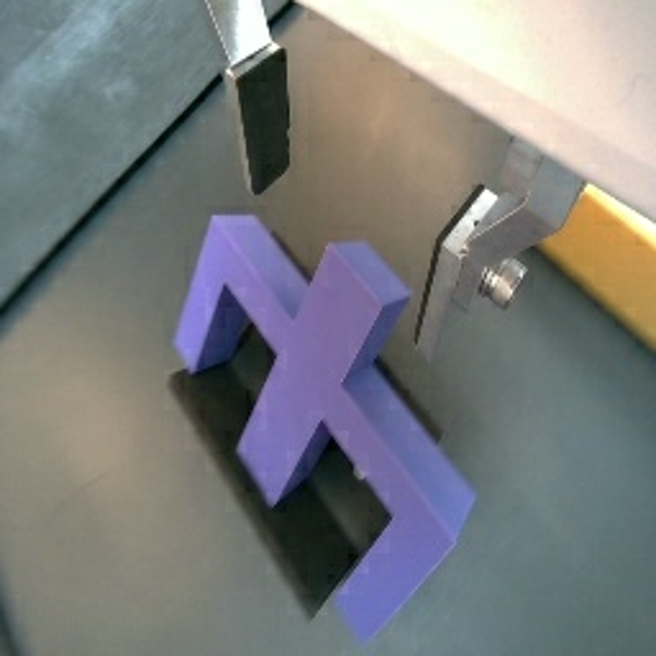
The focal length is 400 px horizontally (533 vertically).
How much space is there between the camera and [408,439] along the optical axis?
17.0cm

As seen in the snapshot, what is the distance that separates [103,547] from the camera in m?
0.238

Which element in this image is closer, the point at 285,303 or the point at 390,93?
the point at 285,303

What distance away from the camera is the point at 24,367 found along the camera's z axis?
11.02 inches

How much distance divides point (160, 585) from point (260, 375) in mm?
106

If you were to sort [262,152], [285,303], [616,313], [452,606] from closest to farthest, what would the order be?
[262,152] → [285,303] → [452,606] → [616,313]

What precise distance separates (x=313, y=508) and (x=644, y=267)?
19.0cm

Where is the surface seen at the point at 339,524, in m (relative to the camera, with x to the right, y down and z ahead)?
(0.010, 0.080, 0.215)

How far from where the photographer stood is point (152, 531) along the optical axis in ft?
0.773

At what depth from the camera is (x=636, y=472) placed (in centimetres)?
20.7

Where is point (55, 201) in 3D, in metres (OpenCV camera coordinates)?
(-0.194, -0.069, 0.289)

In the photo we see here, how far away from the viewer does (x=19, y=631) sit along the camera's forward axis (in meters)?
0.232

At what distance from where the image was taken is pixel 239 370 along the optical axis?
0.247m

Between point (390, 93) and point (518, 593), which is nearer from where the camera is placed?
point (518, 593)

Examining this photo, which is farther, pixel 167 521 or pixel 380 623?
pixel 167 521

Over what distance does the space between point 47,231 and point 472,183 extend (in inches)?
11.94

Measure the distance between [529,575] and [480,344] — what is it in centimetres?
9.5

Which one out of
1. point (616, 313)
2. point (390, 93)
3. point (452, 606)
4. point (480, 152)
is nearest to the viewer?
point (452, 606)

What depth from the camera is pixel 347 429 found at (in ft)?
0.550

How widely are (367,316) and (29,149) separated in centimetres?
27.0

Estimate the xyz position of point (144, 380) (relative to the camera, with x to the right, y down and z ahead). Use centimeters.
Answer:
(-11.6, 2.6, 26.3)

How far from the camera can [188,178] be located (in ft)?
0.994

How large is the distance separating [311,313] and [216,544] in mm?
127
